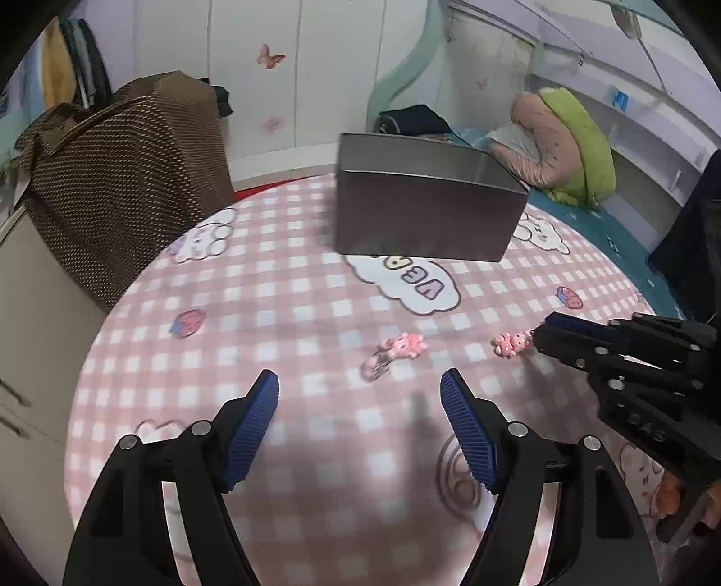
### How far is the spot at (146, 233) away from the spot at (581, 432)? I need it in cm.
77.1 cm

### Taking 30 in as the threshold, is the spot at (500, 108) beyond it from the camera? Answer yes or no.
yes

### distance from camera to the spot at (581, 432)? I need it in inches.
4.8 in

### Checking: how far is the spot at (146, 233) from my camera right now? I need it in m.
0.488 m

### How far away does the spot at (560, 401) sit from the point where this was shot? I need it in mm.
138 mm

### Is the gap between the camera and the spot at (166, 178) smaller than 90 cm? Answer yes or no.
yes

